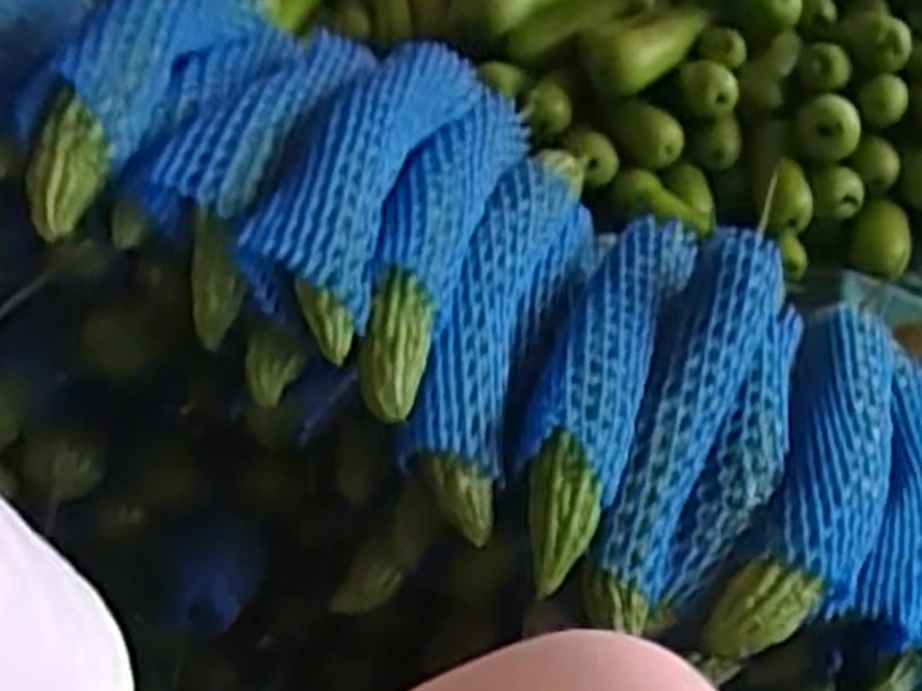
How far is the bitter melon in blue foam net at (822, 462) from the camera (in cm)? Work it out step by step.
Edge pixels: (862, 311), (740, 661)
Real size ≈ 22.5 cm
Apparent size = √((862 - 740)² + (661 - 311)²) = 371 px
Focal length ≈ 1110 px
Distance = focal length · real size / apparent size = 1110 · 22.5 / 371 = 67.3 cm
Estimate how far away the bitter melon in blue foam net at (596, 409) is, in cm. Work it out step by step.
Edge pixels: (658, 220), (538, 597)
Real size ≈ 22.9 cm
Apparent size = √((658 - 538)² + (597 - 220)²) = 396 px
Distance = focal length · real size / apparent size = 1110 · 22.9 / 396 = 64.2 cm
